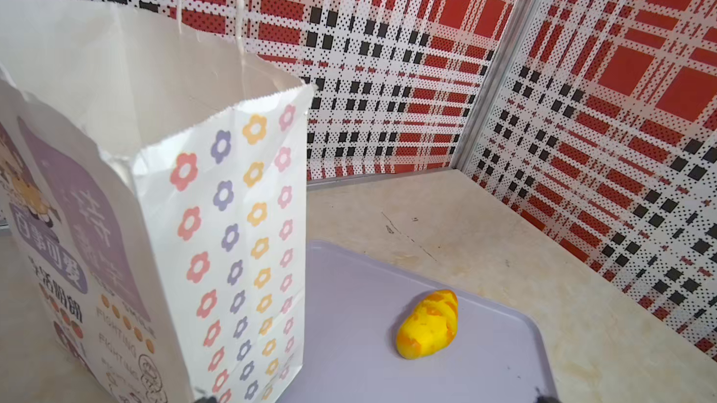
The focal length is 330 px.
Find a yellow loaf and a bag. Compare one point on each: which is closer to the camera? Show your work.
Yellow loaf: at (428, 330), depth ≈ 40.5 cm
Bag: at (170, 308), depth ≈ 14.5 cm
Comparison: 14.5 < 40.5
Answer: bag
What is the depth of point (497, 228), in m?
0.719
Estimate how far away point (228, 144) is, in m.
0.146
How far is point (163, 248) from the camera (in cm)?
12.9
